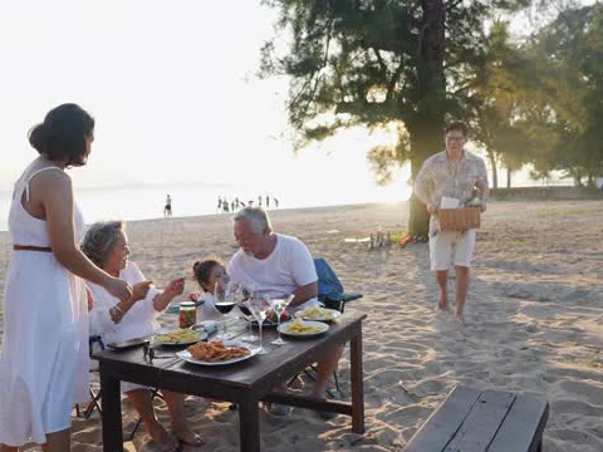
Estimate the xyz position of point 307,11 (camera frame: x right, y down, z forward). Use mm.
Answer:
(123, -4726, 11737)

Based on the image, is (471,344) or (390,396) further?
(471,344)

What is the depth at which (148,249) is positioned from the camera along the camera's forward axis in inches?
610

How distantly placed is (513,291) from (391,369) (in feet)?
11.3

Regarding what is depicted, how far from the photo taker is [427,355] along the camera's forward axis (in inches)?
183

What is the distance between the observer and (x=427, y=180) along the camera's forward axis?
19.8ft

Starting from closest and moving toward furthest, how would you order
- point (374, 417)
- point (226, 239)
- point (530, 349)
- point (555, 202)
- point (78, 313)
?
point (78, 313) → point (374, 417) → point (530, 349) → point (226, 239) → point (555, 202)

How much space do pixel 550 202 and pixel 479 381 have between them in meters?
28.3

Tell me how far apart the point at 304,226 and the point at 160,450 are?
59.9 ft

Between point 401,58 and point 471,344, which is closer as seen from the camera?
point 471,344

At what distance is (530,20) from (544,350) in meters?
10.3

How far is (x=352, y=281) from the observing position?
27.8 feet

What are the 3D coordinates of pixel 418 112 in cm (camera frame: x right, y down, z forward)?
(254, -246, 1155)

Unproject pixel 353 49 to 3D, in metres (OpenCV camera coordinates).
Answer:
(1.18, -4.01, 12.11)

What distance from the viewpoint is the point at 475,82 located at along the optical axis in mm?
12495

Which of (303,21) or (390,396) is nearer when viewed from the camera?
(390,396)

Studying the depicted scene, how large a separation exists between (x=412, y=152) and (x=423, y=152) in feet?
1.02

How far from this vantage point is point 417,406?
366 centimetres

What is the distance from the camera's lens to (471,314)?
19.7ft

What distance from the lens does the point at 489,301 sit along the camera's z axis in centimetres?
656

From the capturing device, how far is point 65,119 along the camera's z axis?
2.30 meters

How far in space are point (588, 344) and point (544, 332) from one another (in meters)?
0.48

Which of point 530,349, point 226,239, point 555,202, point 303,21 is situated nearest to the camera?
point 530,349
